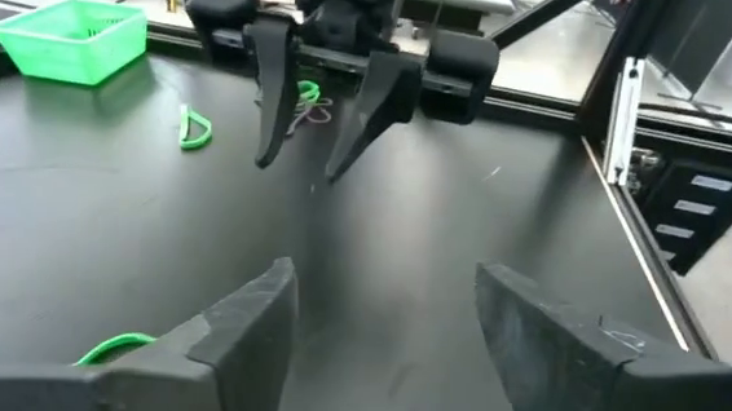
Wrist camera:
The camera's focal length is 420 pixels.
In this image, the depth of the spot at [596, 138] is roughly 55 centimetres.
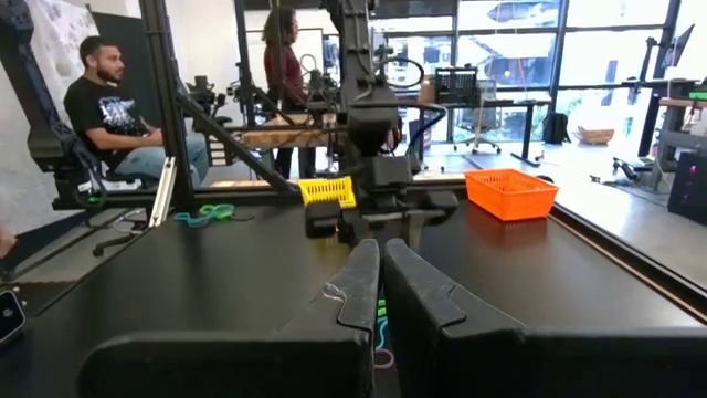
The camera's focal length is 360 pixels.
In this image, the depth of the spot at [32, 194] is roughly 227 centimetres.
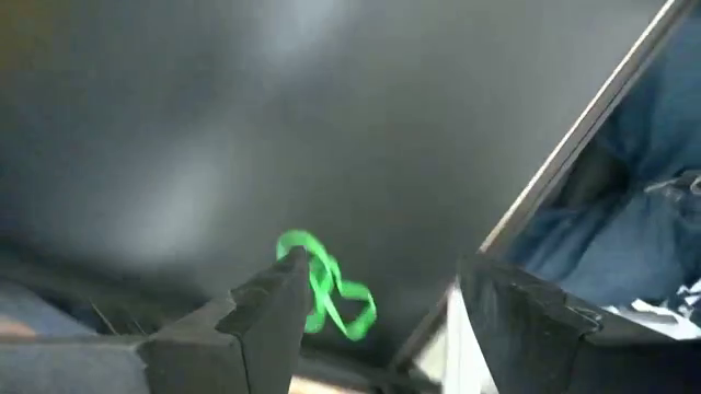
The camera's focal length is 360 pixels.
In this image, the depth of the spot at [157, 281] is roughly 24 centimetres.
